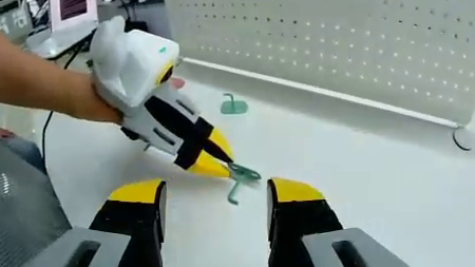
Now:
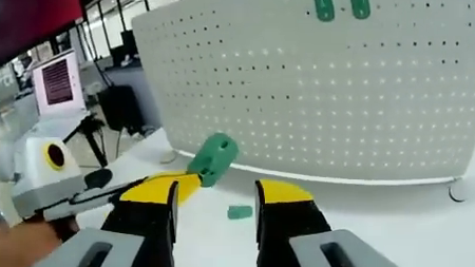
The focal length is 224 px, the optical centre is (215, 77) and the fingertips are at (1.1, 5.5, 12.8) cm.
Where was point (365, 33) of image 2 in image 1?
out of view
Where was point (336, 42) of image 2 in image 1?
out of view
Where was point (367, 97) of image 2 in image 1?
[370, 15]
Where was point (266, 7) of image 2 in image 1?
out of view
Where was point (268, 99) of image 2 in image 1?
[276, 9]
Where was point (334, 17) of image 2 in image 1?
out of view
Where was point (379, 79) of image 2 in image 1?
out of view
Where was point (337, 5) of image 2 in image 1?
out of view
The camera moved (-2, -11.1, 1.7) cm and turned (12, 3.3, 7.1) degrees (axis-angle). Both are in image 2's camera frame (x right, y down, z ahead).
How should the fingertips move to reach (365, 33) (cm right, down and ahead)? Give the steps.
Match in image 1: out of view, so can't triangulate
Depth: about 24.5 cm
Right of the camera: about 20.0 cm
Down from the camera: about -5.9 cm
Offset = (right, down, depth) - fingertips = (20.0, -5.9, 24.5) - (1.1, 5.5, 12.8) = (18.9, -11.4, 11.7) cm
Between the fingers? no
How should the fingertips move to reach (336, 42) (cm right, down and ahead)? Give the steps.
Match in image 1: out of view, so can't triangulate
Depth: about 27.4 cm
Right of the camera: about 16.6 cm
Down from the camera: about -4.8 cm
Offset = (right, down, depth) - fingertips = (16.6, -4.8, 27.4) - (1.1, 5.5, 12.8) = (15.5, -10.3, 14.6) cm
Between the fingers? no
